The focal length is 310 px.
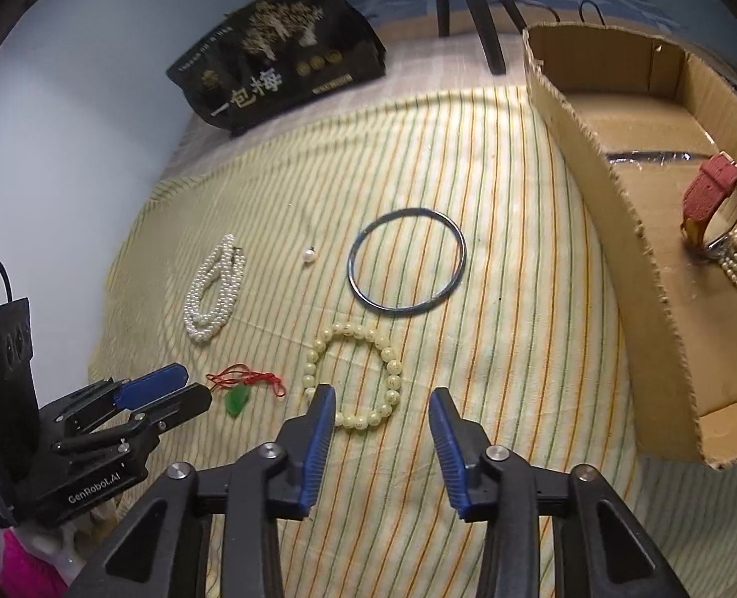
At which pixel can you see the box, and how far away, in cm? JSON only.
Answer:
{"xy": [600, 188], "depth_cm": 10.0}

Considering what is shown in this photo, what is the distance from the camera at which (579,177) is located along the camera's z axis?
0.132 m

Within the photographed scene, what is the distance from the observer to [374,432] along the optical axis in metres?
0.150

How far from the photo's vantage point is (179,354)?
238 mm

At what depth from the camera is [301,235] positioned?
222 millimetres

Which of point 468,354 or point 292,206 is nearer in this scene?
point 468,354

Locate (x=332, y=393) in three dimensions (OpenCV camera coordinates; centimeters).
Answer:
(-1.4, 3.5, 11.2)

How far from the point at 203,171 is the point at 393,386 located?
14.89 inches

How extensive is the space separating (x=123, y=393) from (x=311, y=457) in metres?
0.167

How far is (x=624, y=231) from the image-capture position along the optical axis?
0.085m

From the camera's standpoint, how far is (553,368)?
124mm

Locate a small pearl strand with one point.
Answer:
(734, 261)

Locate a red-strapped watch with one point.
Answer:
(716, 204)

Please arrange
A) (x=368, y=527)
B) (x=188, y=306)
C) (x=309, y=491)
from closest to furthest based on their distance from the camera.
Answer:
(x=309, y=491)
(x=368, y=527)
(x=188, y=306)

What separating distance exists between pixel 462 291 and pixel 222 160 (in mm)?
342

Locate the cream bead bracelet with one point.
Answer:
(354,376)

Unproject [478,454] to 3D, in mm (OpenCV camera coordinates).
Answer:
(31, 43, 75)

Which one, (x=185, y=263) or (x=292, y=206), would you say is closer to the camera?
(x=292, y=206)

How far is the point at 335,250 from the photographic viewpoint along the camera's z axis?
0.660ft

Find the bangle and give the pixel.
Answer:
(407, 262)

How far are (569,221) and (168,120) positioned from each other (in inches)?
25.52

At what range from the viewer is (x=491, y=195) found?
0.555 feet
